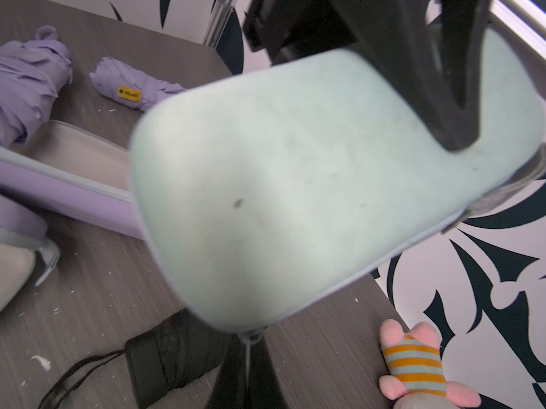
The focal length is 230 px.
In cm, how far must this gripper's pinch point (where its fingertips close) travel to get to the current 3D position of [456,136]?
11.0

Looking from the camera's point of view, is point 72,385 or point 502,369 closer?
point 72,385

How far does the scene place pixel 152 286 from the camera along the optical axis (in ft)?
0.81

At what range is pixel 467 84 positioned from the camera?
96 millimetres

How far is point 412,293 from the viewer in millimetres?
549

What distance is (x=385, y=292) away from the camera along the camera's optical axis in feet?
1.90

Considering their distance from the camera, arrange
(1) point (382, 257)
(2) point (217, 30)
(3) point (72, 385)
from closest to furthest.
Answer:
(1) point (382, 257) → (3) point (72, 385) → (2) point (217, 30)

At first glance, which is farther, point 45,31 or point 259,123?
point 45,31

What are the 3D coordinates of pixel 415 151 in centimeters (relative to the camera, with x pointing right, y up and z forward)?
(5.4, 1.9, 9.3)

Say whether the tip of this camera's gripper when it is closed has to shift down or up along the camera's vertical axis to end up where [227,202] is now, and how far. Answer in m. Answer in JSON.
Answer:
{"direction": "up", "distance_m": 0.052}

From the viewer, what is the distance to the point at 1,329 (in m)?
0.16

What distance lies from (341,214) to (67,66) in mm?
397

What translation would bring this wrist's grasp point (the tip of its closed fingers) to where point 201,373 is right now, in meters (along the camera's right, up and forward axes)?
(-0.063, -0.103, 0.123)

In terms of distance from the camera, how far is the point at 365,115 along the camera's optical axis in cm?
8.7

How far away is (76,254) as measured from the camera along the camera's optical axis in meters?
0.22

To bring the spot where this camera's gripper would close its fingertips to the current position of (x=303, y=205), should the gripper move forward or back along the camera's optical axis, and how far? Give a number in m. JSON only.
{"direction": "back", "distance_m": 0.022}

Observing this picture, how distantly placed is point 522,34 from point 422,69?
1.517 feet

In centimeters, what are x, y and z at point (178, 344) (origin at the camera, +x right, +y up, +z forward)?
(-9.0, -12.4, 20.9)

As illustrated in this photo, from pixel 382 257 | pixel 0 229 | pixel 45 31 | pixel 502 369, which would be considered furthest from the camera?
pixel 502 369

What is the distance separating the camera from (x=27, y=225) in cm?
15.3

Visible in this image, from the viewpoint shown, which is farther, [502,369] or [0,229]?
[502,369]

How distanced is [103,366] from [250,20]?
272 mm

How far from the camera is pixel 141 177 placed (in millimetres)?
62

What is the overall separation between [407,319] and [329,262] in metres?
0.62

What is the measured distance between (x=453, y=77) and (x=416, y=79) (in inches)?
0.98

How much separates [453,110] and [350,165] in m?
0.05

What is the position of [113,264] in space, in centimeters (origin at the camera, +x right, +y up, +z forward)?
(-17.2, -6.0, 23.4)
